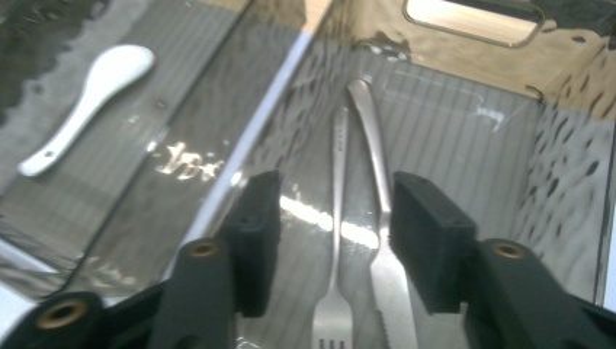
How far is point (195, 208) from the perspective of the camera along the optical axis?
21.4 centimetres

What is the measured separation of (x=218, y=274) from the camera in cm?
6.2

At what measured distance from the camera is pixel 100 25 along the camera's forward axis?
26.4 centimetres

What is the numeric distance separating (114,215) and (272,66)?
0.158 m

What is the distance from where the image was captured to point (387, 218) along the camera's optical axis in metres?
0.207

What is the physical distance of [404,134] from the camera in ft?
0.770

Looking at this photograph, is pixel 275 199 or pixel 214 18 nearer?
pixel 275 199

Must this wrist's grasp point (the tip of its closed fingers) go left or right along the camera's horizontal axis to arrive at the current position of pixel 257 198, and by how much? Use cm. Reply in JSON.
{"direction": "left", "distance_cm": 2.2}

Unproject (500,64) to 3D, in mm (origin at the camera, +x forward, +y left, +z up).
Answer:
(227, -140, 80)

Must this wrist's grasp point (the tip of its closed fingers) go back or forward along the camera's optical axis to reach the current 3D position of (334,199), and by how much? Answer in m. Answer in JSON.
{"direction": "forward", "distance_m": 0.103}

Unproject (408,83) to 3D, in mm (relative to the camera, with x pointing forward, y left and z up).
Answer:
(249, -80, 72)

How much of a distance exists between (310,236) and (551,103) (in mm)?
189

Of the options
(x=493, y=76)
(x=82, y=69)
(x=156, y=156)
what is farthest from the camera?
(x=82, y=69)

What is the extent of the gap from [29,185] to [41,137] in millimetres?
40

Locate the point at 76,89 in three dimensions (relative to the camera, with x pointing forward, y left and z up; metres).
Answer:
(0.263, 0.194, 0.071)

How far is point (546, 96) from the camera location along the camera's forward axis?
0.742ft

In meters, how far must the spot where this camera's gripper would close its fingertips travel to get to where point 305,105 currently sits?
0.099

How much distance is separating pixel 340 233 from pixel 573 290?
11.8 cm

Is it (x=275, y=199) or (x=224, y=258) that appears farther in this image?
(x=275, y=199)

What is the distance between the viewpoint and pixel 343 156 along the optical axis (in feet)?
0.747

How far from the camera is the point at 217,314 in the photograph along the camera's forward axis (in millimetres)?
52

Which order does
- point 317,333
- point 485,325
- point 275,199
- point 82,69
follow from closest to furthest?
point 485,325
point 275,199
point 317,333
point 82,69

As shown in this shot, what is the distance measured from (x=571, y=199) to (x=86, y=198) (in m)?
0.304

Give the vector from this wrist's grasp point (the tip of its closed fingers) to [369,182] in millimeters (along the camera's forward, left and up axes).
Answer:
(108, -34, 1)

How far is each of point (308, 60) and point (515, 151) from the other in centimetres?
15.9

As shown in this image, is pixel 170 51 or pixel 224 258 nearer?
pixel 224 258

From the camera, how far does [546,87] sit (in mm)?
224
